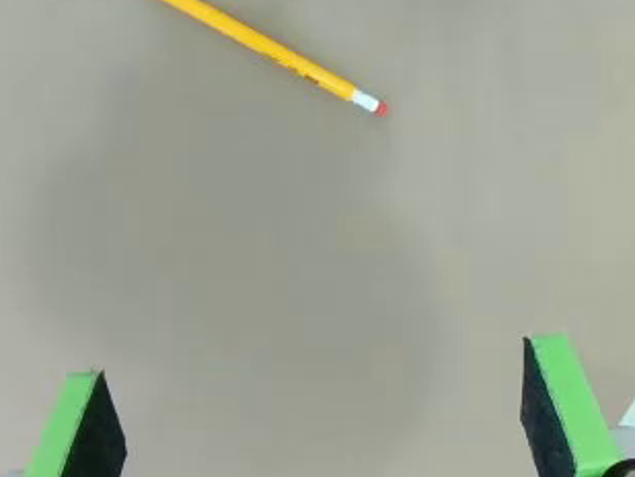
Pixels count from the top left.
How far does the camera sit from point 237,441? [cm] Roughly 40.5 cm
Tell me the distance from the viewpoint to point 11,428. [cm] Roughly 39.1 cm
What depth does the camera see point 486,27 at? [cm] Roughly 35.0 cm
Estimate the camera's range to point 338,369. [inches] Roughly 15.6 in
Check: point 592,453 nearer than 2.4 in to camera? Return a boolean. False
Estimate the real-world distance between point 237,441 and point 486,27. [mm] Roughly 256 mm
